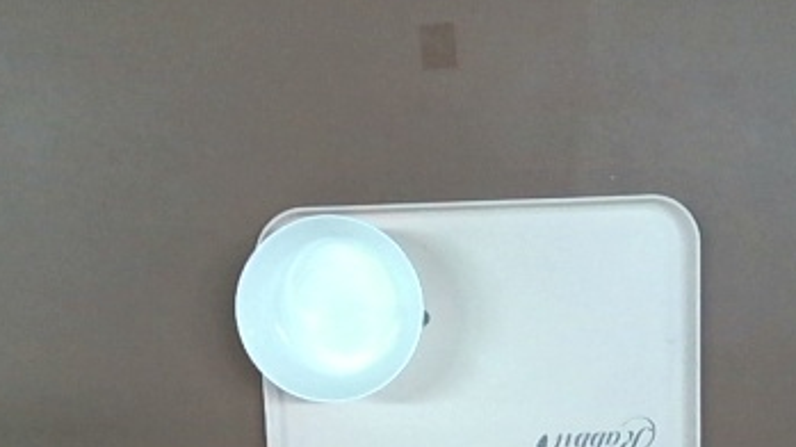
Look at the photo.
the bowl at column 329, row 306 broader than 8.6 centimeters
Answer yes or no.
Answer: yes
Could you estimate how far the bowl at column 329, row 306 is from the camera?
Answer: approximately 60 centimeters
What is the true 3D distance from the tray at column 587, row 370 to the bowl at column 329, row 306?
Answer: approximately 19 centimeters
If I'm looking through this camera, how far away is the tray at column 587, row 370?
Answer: approximately 62 centimeters
